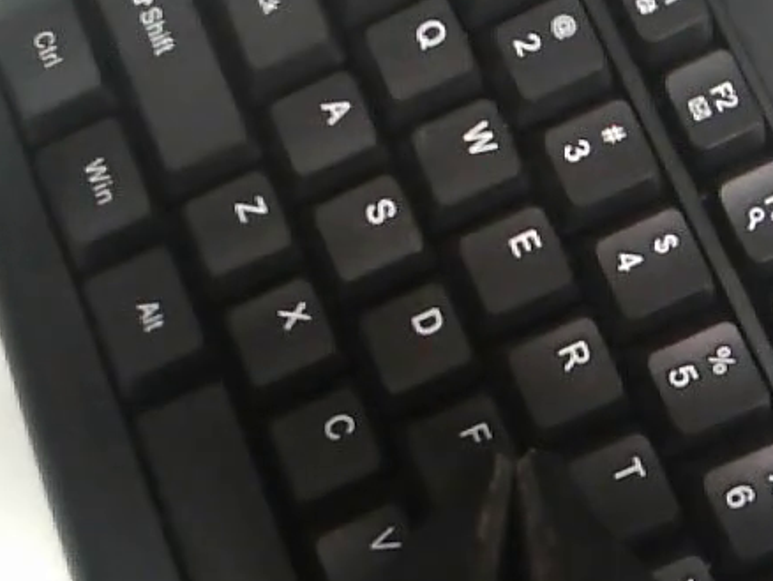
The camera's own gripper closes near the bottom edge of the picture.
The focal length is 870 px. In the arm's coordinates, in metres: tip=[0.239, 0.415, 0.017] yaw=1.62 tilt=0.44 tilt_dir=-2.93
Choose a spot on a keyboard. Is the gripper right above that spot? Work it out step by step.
Keyboard: pixel (359, 212)
Going straight down, the gripper lands at: (515, 548)
Offset right in the image ~ -0.026 m
Offset up in the image ~ 0.051 m
Image right, in the arm's axes = (cos(yaw), sin(yaw)) = (cos(1.62), sin(1.62)) = (-0.049, 0.999)
Image up, in the arm's axes = (-sin(yaw), cos(yaw)) = (-0.999, -0.049)
Move = offset right * image right + offset up * image up = -0.026 * (-0.049, 0.999) + 0.051 * (-0.999, -0.049) = (-0.050, -0.028) m
New position = tip + move = (0.239, 0.415) + (-0.050, -0.028) = (0.189, 0.387) m
Distance to move = sqrt((-0.050)**2 + (-0.028)**2) = 0.057 m
Lined up (within 0.02 m)? 0.057 >= 0.02, so no
